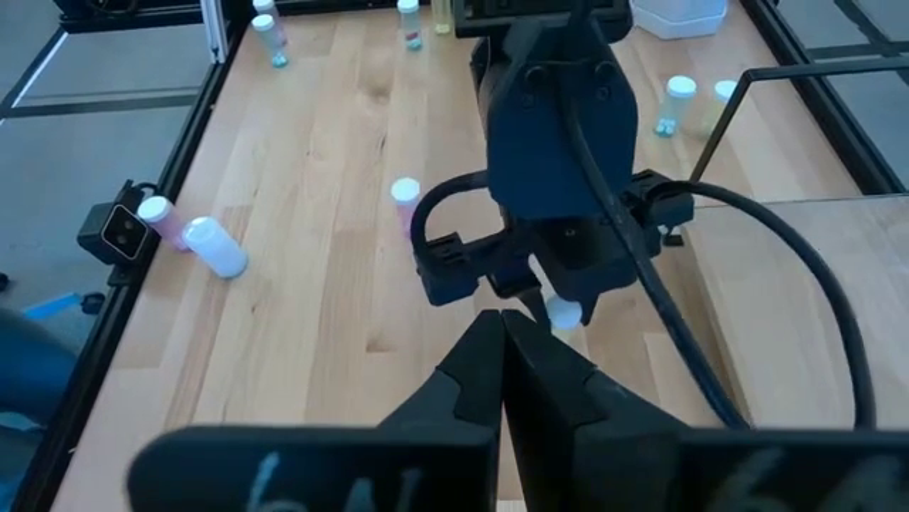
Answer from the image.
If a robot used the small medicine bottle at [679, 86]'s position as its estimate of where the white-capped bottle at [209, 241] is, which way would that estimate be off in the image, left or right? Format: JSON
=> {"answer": "right"}
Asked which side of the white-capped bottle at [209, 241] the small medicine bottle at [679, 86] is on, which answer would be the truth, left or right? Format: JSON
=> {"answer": "right"}
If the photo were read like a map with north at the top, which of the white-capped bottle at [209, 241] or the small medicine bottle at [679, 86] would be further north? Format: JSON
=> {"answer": "the small medicine bottle"}
